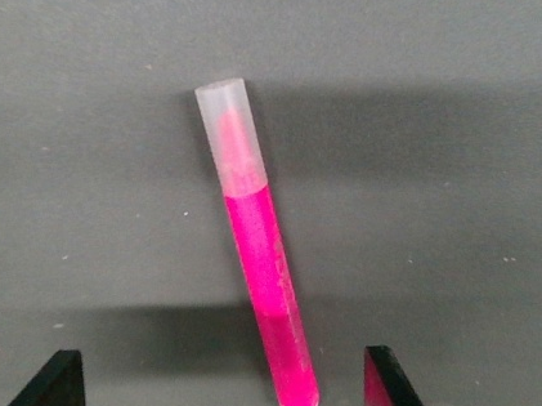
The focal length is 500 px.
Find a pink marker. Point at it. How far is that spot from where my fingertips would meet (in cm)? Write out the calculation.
Where the fingertips would meet: at (226, 382), depth ≈ 16.4 cm
Pink marker: at (223, 101), depth ≈ 15.3 cm
Forward = object depth − fingertip depth = 15.3 − 16.4 = -1.1 cm
Right of the fingertips ≈ 0.0 cm
Down from the fingertips ≈ -9.1 cm
Distance = √(forward² + right² + down²) = √((-1.1)² + 0.0² + (-9.1)²) = 9.2 cm
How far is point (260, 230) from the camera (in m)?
0.163
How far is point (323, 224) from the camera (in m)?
0.172
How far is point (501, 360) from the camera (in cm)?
19.2
